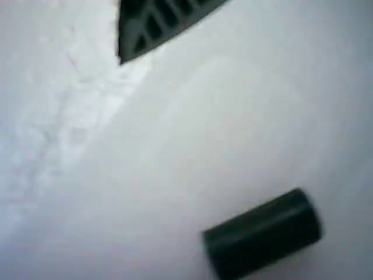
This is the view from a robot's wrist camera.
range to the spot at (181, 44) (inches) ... 8.0
